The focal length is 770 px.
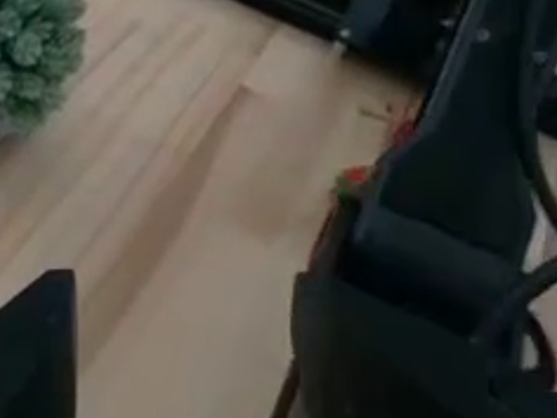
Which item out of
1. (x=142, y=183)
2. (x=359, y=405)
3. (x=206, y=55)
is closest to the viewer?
(x=359, y=405)

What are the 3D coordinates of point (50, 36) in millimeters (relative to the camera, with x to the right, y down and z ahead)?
(-156, -119, 506)

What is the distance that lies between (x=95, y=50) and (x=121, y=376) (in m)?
0.33

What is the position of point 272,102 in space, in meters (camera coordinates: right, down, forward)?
(-0.008, -0.095, 0.696)

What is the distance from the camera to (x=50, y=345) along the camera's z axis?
8.1 centimetres

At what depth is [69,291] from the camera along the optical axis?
0.325 ft

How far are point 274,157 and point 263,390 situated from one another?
0.22m

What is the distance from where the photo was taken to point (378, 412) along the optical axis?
0.08m

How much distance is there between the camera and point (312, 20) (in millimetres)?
782

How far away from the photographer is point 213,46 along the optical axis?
728 mm

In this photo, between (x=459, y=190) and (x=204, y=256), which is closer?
(x=459, y=190)

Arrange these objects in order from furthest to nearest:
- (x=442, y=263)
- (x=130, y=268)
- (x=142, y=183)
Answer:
(x=142, y=183), (x=130, y=268), (x=442, y=263)

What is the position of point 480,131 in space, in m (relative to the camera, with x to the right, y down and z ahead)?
(0.076, -0.031, 0.319)

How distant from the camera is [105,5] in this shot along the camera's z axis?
72.0 cm

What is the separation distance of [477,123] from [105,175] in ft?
1.10

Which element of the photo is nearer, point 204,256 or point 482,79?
point 482,79

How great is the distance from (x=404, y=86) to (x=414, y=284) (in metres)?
0.50

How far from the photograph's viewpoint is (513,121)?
32.3cm

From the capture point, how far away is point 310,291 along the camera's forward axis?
4.11 inches

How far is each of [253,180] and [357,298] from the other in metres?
0.53

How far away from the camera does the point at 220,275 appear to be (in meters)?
0.55

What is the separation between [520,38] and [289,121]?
1.202 feet
